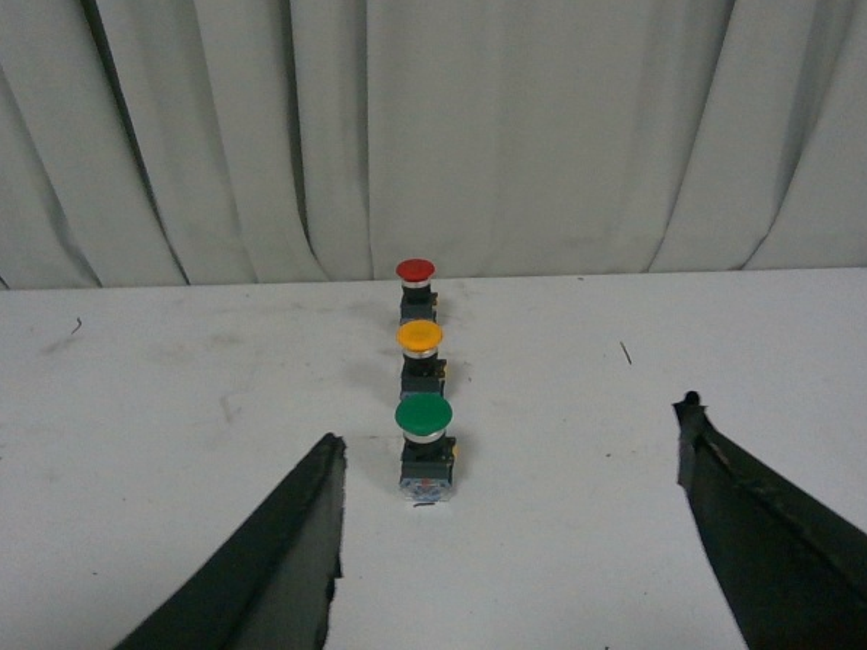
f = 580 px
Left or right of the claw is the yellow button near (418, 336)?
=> left
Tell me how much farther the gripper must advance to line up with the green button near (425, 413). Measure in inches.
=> 8.7 inches
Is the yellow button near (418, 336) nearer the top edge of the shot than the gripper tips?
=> yes
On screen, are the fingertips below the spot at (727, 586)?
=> no
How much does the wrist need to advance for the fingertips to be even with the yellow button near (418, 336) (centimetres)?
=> 31.0 centimetres
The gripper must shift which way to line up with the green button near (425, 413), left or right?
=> left
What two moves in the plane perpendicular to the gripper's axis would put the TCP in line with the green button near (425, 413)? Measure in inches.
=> left 0.7 inches, down 7.2 inches
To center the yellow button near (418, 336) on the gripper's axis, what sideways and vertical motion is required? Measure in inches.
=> left 1.0 inches, down 7.1 inches
